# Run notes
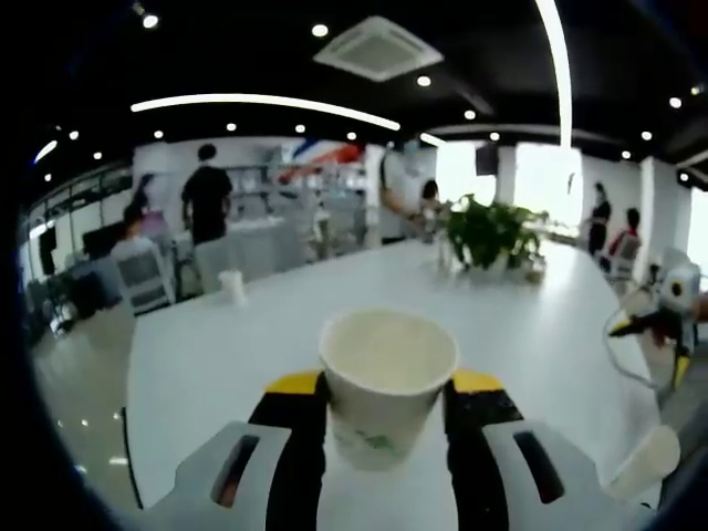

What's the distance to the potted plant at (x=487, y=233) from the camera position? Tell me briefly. It's 27 inches away.
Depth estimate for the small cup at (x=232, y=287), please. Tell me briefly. Close to 23 inches.
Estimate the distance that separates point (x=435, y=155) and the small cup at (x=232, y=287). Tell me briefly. Around 239 inches.
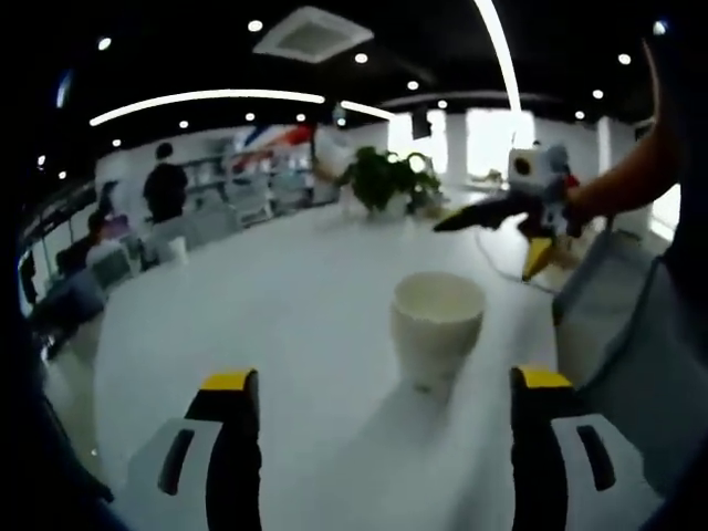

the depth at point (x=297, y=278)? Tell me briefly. It's roughly 19 inches from the lens.
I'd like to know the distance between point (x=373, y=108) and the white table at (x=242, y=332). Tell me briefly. Approximately 231 inches.
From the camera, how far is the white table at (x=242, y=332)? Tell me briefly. Looks like 12 inches.
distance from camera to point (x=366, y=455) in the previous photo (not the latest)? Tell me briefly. That's 4 inches.
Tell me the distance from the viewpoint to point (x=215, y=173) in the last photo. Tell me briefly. Somewhere near 144 inches.
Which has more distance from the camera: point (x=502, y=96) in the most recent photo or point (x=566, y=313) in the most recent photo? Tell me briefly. Point (x=502, y=96) in the most recent photo is further away.
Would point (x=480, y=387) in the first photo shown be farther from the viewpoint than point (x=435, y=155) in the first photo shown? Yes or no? no
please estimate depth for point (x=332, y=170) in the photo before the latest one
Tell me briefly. Somewhere near 143 inches.
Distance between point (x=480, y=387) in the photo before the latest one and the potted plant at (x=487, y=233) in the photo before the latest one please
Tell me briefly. ~27 inches
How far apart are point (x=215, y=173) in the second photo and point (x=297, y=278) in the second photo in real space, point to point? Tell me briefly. roughly 194 inches
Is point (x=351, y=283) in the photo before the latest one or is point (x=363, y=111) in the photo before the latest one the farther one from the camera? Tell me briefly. I think point (x=363, y=111) in the photo before the latest one.
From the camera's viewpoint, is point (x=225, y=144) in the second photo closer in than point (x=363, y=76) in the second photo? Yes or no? no
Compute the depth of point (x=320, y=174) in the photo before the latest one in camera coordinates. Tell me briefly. Around 197 inches.
